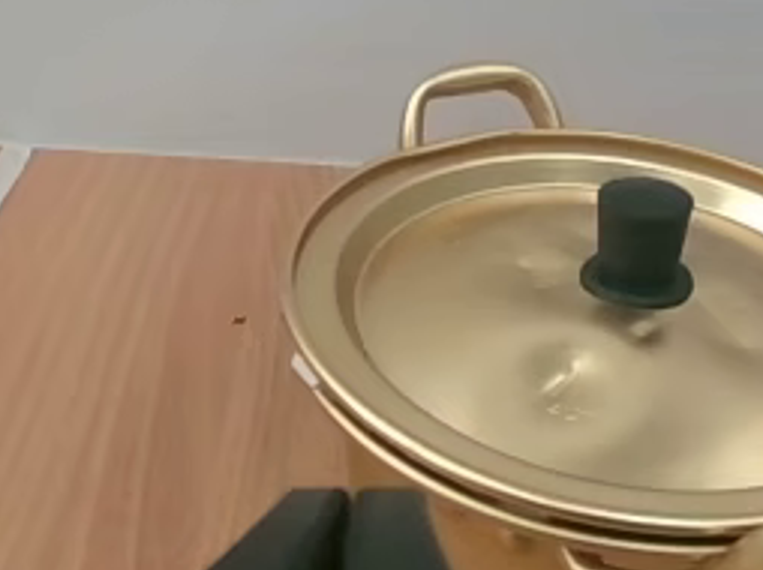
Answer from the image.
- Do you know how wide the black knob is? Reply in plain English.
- Around 2.1 cm across.
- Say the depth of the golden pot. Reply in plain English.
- About 24.7 cm.
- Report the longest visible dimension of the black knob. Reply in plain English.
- Roughly 3.3 cm at its longest.
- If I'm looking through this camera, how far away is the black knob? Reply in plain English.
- That's 27.6 cm.
